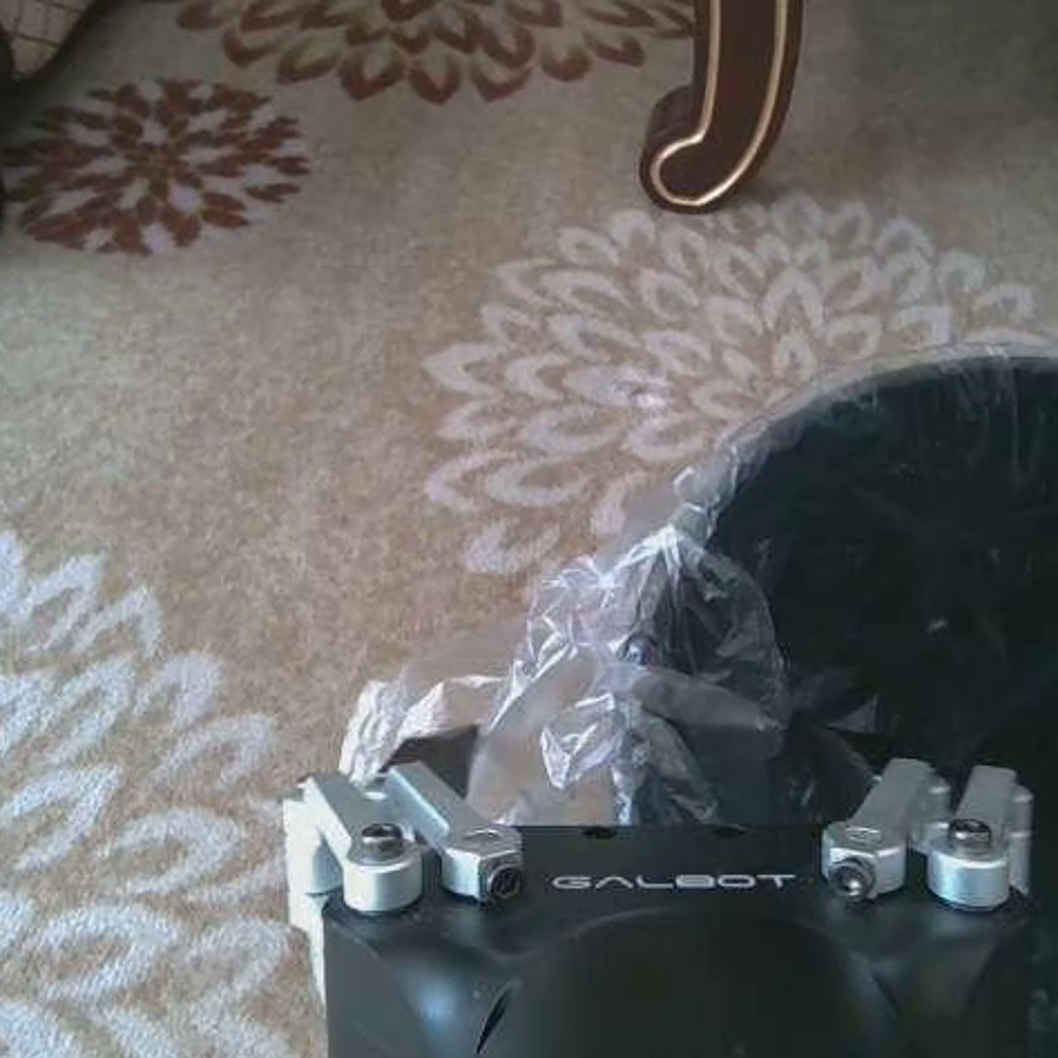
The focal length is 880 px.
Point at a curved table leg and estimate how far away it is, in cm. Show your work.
Position in the image: (728, 101)
Edge pixels: (687, 87), (782, 121)
Size in pixels = sqrt((782 - 687)^2 + (121 - 87)^2) = 101 px
Physical size: about 6.9 cm
Distance = focal length * physical size / size in pixels = 880 * 6.9 / 101 = 60.1 cm
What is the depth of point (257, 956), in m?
0.372
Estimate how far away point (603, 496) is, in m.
0.514
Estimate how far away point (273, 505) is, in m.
0.498
